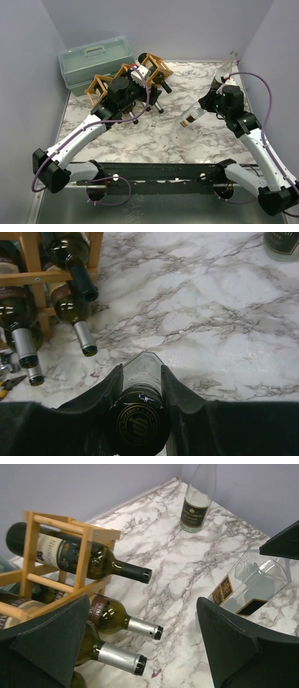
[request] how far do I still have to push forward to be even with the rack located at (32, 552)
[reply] About 6.4 inches
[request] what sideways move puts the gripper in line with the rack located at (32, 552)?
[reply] Left by 8.0 inches
